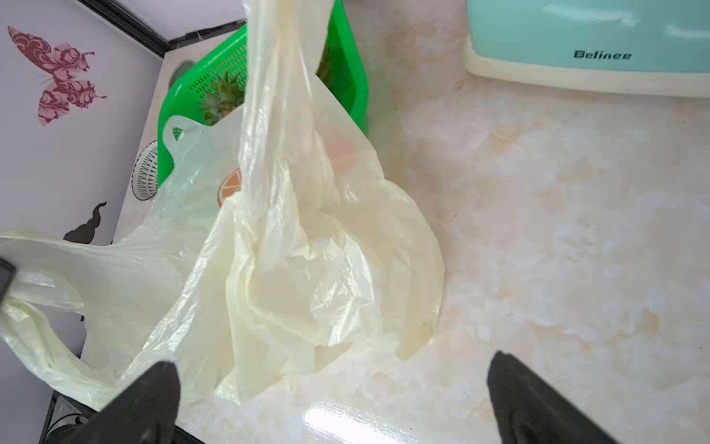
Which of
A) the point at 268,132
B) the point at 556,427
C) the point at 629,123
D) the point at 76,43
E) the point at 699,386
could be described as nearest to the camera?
the point at 556,427

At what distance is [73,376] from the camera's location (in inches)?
9.22

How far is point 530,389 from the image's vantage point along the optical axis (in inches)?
3.37

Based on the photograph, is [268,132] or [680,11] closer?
[268,132]

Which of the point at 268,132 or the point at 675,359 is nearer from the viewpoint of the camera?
the point at 268,132

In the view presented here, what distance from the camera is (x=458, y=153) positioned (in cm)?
41.0

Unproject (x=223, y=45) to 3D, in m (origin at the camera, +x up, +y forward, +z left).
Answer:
(0.275, 0.502, 0.220)

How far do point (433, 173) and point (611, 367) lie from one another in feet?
0.80

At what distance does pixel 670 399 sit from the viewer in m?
0.30

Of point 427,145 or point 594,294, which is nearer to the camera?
point 594,294

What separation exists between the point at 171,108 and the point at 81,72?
0.31 meters

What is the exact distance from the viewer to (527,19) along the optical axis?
12.08 inches

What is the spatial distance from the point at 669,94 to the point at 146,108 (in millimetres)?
975

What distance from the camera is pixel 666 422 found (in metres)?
0.30

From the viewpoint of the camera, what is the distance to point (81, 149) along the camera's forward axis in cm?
66.7

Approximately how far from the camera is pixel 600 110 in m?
0.35

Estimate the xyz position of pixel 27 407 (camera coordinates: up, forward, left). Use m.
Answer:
(-0.360, 0.651, 0.683)

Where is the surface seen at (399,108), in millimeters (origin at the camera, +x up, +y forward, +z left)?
(152, 454, -62)

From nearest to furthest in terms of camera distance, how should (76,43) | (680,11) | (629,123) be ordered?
(680,11) < (629,123) < (76,43)

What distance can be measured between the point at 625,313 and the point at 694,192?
120 mm

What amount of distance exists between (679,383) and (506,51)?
0.32m

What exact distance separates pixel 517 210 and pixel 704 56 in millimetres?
186

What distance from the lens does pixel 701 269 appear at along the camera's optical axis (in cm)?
30.8
